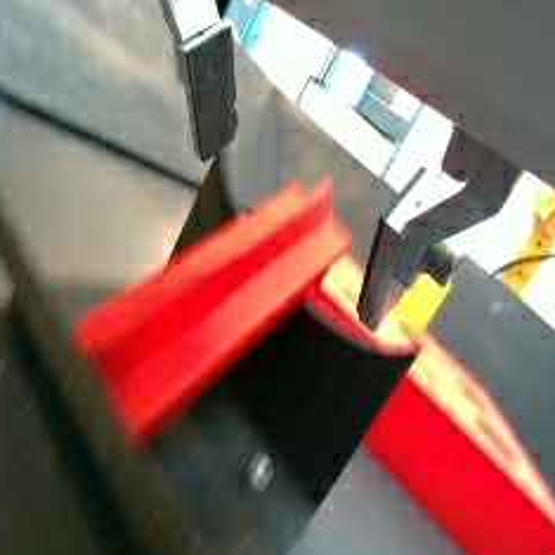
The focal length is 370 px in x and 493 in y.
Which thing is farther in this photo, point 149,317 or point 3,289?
point 3,289

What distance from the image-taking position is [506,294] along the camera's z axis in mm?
519

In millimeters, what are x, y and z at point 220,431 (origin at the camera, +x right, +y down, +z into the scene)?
(-24, 48, 152)

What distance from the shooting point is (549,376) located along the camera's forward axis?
484 millimetres

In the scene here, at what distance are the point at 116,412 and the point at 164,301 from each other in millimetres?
28

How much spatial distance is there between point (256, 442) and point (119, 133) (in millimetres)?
273

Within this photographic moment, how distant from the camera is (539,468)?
0.47 metres

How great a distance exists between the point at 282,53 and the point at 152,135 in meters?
3.04

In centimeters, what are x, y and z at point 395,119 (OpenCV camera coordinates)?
(79.1, -79.6, 248.8)

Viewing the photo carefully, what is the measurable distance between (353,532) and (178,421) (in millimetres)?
97

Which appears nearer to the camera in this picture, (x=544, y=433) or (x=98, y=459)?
(x=98, y=459)

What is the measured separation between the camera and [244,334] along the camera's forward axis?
4.70 inches

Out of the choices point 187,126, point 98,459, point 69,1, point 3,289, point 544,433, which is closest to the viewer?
point 98,459

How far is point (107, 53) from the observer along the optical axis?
0.34 m

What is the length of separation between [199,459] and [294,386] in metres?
0.05

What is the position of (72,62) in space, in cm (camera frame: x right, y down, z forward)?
(-17.1, -13.4, 30.2)

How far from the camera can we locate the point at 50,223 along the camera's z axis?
0.624 ft

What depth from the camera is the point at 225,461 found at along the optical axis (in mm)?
141

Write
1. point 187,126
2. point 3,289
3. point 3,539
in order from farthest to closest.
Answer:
point 187,126 → point 3,289 → point 3,539

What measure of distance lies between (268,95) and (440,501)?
0.55m

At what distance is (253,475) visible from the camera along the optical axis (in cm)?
13.9

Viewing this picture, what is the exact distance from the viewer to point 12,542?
0.09 m

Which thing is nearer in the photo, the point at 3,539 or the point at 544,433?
the point at 3,539
